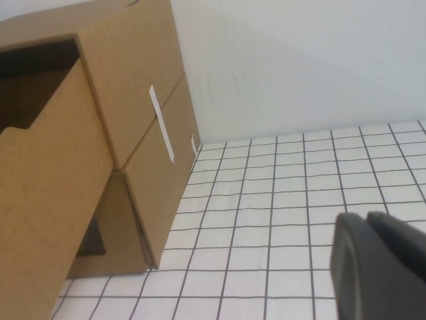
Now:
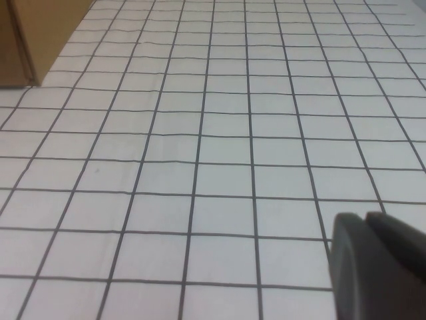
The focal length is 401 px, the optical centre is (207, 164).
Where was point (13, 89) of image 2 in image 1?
[136, 274]
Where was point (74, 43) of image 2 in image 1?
[182, 214]
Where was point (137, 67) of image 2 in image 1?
[241, 240]
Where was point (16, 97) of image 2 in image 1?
[139, 284]
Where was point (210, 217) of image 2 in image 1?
out of view
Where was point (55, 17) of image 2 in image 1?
[167, 198]
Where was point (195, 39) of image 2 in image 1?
[292, 200]
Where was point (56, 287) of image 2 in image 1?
out of view
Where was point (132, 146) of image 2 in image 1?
out of view
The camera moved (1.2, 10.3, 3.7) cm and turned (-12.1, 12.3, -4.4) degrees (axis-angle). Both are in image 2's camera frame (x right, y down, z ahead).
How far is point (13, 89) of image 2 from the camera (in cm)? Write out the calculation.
In image 1: (136, 274)
Lens distortion: small
Corrected for the turn = (136, 274) rotated by (12.1, -12.3, 4.4) degrees = (41, 181)
Disparity in y = 181 - 89 = 92 px
Pixels from centre = 181 - 164 = 17 px
Depth = (focal length * move down - pixels from centre * move ahead) / disparity = (401 * 10.3 - 17 * 3.7) / 92 = (4130.3 - 62.9) / 92 = 4067.4 / 92 = 44.2 cm
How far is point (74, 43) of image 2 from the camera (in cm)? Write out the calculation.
In image 1: (182, 214)
Lens distortion: small
Corrected for the turn = (182, 214) rotated by (12.1, -12.3, 4.4) degrees = (92, 123)
Disparity in y = 123 - 43 = 80 px
Pixels from centre = 123 - 164 = -41 px
Depth = (focal length * move down - pixels from centre * move ahead) / disparity = (401 * 10.3 - (-41) * 3.7) / 80 = (4130.3 - (-151.7)) / 80 = 4282 / 80 = 53.5 cm
